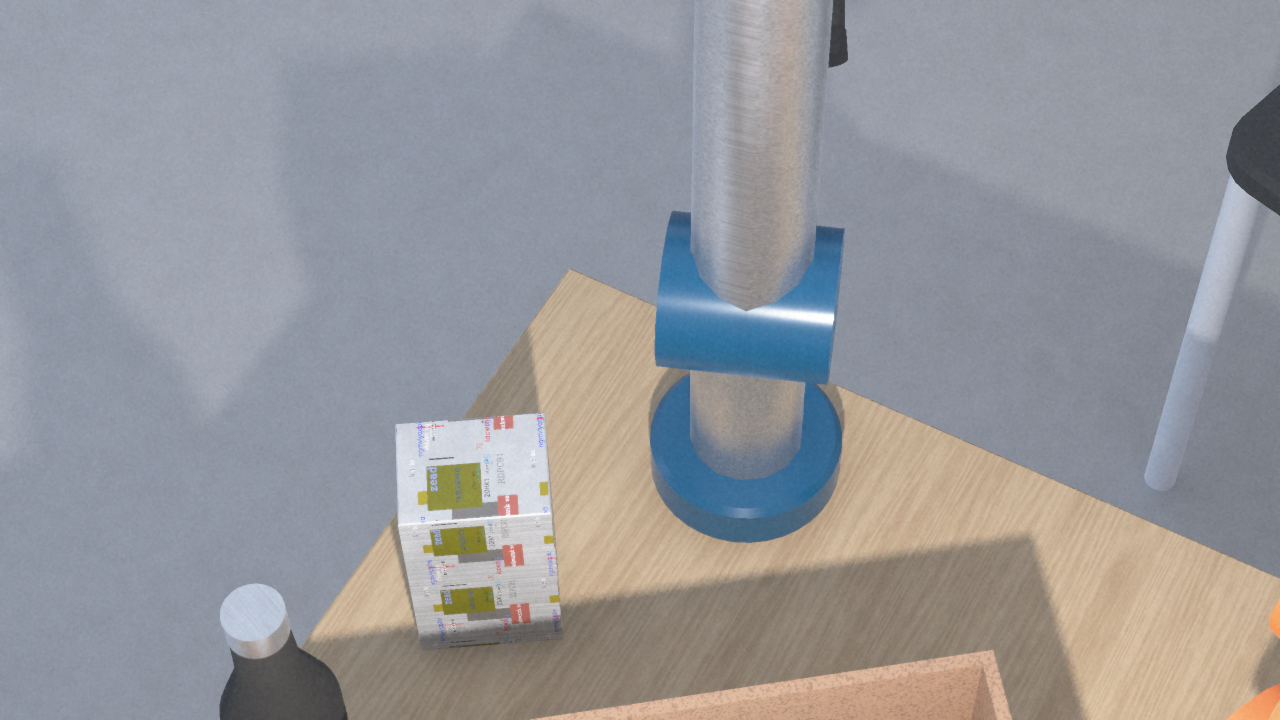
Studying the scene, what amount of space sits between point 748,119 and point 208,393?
1215 mm

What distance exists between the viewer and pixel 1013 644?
1.357 metres

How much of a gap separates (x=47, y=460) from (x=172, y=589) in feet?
0.616

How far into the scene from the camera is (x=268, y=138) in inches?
96.08

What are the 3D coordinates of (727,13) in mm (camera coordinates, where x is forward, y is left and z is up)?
(1101, -40, 157)

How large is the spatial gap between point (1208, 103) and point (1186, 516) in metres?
0.490

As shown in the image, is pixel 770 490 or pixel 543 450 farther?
pixel 770 490

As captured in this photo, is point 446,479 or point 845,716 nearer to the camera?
point 845,716

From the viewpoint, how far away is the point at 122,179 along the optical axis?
2.414 meters

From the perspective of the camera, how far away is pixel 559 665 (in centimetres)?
135.4

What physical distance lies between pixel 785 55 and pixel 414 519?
0.317m

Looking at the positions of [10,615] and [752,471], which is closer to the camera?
[752,471]

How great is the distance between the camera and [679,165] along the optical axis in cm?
241.1

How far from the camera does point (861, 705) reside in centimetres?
117.5

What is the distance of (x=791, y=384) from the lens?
1317 mm

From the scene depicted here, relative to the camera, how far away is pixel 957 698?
1.186m

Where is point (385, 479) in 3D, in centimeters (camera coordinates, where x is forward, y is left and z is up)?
(220.7, 23.1, -10.8)
